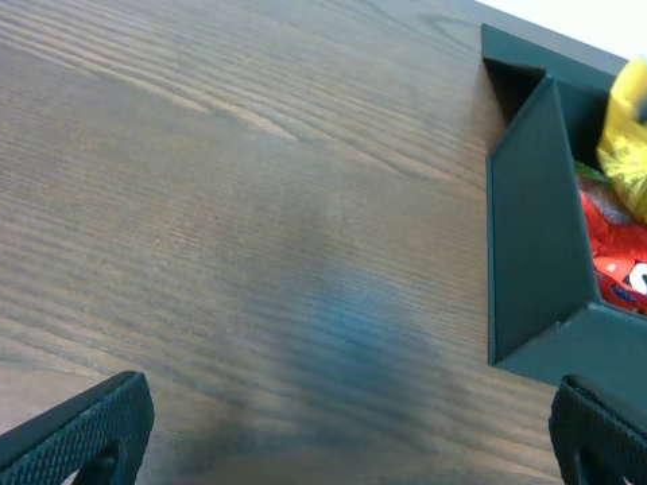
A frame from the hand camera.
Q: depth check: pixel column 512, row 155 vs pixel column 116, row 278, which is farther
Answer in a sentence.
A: Of pixel column 512, row 155 and pixel column 116, row 278, the one sitting further away is pixel column 512, row 155.
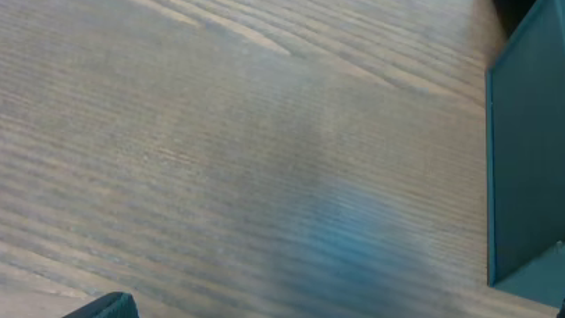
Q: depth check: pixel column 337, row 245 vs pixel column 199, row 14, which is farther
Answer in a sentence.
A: Of pixel column 337, row 245 and pixel column 199, row 14, the one sitting further away is pixel column 199, row 14.
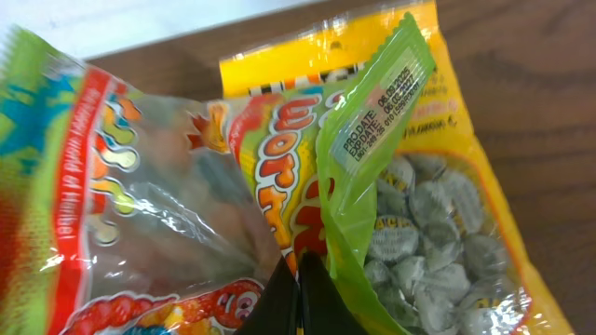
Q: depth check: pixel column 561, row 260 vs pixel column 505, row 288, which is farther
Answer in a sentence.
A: Of pixel column 561, row 260 and pixel column 505, row 288, the one sitting further away is pixel column 561, row 260.
